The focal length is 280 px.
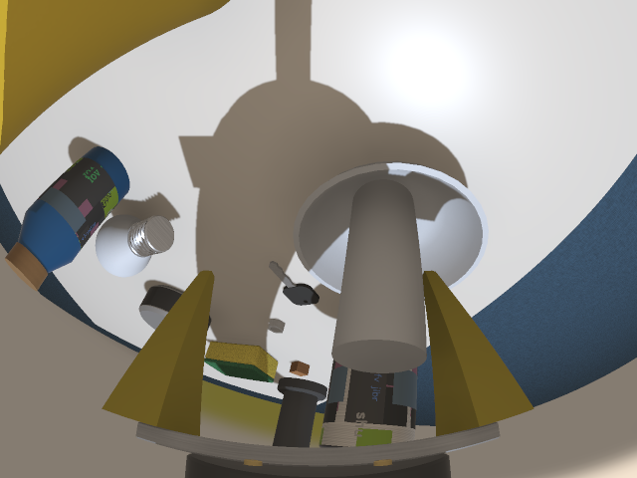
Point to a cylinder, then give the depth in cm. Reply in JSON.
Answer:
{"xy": [381, 284], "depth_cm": 9.2}

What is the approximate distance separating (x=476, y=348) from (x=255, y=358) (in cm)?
30.6

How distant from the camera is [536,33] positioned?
7.0 centimetres

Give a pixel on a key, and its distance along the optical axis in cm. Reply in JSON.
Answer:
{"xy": [295, 290], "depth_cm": 22.5}

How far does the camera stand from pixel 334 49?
0.099m

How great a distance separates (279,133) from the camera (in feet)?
0.435

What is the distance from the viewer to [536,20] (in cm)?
6.6

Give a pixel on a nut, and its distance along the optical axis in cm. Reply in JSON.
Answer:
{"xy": [276, 324], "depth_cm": 27.1}

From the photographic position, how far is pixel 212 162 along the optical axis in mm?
151

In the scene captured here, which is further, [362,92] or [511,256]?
[511,256]

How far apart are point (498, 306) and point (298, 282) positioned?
1378 millimetres

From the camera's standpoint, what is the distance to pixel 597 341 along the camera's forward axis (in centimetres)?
137.5

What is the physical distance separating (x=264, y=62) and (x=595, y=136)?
0.175m

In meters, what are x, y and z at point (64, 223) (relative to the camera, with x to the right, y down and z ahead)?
(-0.150, -0.009, 0.117)

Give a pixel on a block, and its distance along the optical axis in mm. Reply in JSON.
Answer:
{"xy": [300, 368], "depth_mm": 355}

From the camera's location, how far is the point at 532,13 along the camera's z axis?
64 millimetres

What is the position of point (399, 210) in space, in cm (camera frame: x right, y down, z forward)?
(3.6, -1.3, 12.0)

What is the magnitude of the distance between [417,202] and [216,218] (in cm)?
13.0

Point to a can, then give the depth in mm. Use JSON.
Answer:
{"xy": [369, 408], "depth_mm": 149}

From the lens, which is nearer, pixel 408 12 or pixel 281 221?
pixel 408 12

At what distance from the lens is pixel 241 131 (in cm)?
13.4

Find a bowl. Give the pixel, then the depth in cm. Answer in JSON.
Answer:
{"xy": [438, 220], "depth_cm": 14.7}
